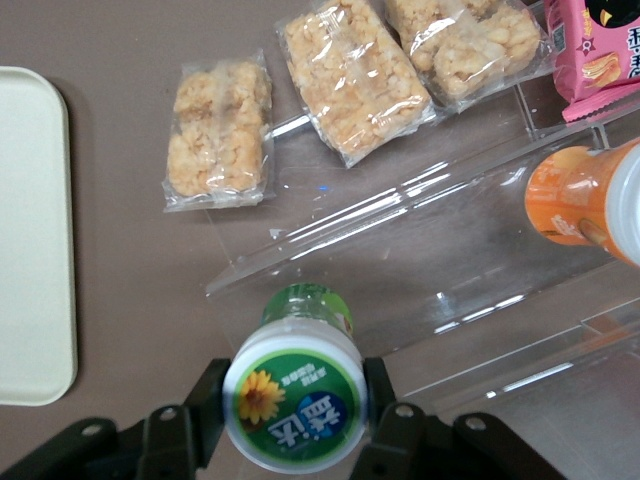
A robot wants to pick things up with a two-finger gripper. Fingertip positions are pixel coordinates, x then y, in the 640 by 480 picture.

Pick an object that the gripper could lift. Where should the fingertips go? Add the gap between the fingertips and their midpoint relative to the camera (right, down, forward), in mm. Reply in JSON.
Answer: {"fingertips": [[164, 129], [288, 124]], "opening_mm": 88, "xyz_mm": [-69, -80, 271]}

